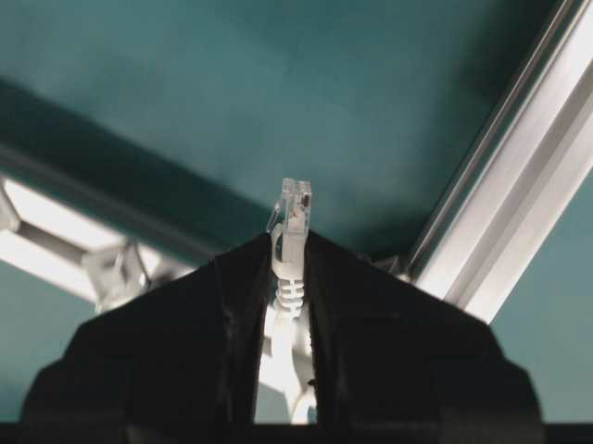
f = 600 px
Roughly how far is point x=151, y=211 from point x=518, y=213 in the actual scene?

About 0.136 meters apart.

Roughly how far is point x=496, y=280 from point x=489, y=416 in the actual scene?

About 0.142 meters apart.

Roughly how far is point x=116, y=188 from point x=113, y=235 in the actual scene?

About 0.034 meters apart.

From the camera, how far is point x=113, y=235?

That's 0.211 meters.

